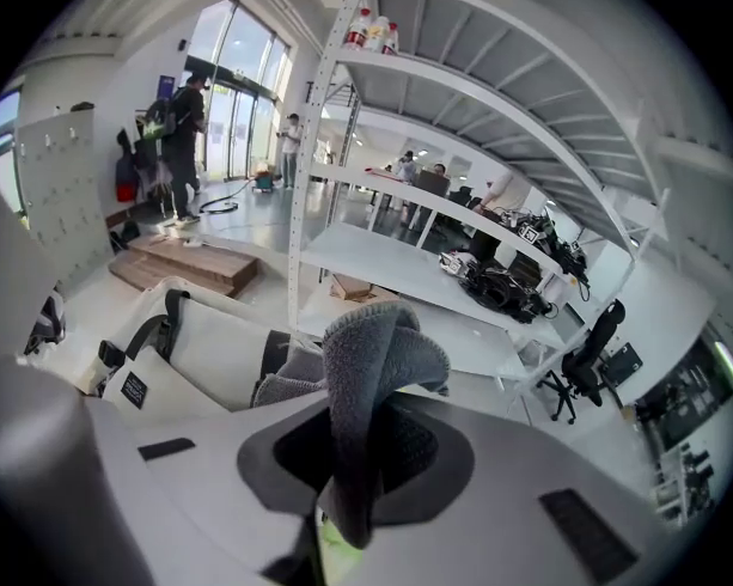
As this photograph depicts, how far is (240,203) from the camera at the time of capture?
7.484 feet

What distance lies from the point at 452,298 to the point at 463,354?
686mm

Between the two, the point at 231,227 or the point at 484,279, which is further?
the point at 231,227

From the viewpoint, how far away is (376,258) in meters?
0.91

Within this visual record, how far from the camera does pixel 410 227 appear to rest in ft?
10.96

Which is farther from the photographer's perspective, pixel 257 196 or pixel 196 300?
pixel 257 196

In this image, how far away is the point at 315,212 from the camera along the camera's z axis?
8.627 feet

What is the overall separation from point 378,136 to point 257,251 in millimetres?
4609

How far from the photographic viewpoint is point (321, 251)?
0.81 m

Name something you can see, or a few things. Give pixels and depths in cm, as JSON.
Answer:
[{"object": "cloth", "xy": [374, 351], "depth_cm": 7.8}]

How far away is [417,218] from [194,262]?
3.32 meters

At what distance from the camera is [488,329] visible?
159.4 cm

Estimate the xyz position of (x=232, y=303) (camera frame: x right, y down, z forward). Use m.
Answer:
(-0.194, 0.013, 0.225)

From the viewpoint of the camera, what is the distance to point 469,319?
1.62 metres

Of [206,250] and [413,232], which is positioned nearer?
[206,250]

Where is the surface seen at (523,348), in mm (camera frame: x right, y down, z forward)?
(1693, 579, 1550)

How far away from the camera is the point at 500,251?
295.6 cm

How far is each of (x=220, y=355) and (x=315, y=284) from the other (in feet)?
4.80
